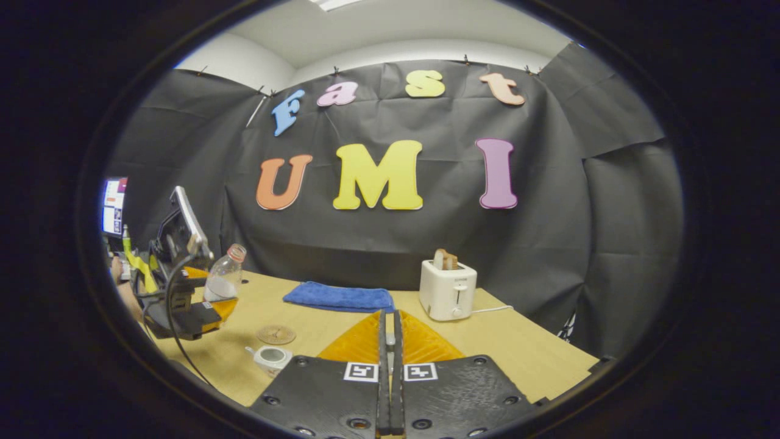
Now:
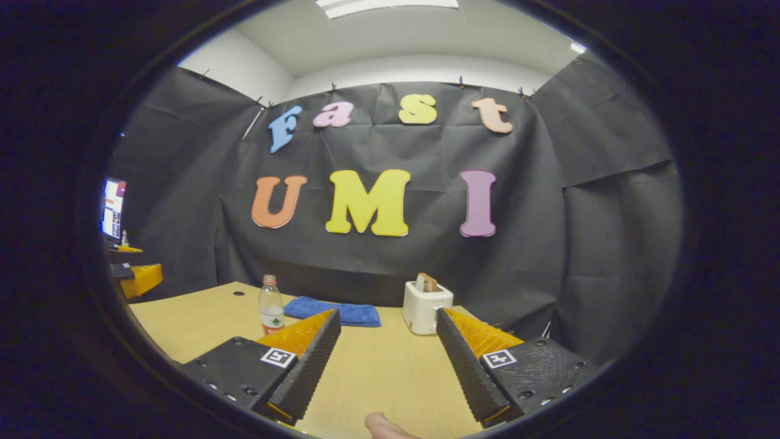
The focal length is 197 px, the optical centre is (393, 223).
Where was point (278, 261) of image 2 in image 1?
[284, 245]
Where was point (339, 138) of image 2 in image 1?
[344, 115]
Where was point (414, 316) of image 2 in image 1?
[432, 299]
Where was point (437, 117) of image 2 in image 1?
[445, 91]
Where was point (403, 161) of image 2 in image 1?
[414, 132]
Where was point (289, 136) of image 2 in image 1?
[292, 119]
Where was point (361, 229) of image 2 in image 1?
[371, 204]
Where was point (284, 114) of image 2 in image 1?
[287, 99]
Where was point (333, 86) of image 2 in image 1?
[335, 69]
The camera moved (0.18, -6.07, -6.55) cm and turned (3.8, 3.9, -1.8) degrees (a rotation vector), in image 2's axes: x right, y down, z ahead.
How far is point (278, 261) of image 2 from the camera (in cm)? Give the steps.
In image 1: (284, 245)
Lens distortion: too large to triangulate
Depth ≈ 77.2 cm
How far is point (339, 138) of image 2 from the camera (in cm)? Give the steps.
In image 1: (344, 115)
Lens distortion: too large to triangulate
Depth ≈ 88.8 cm
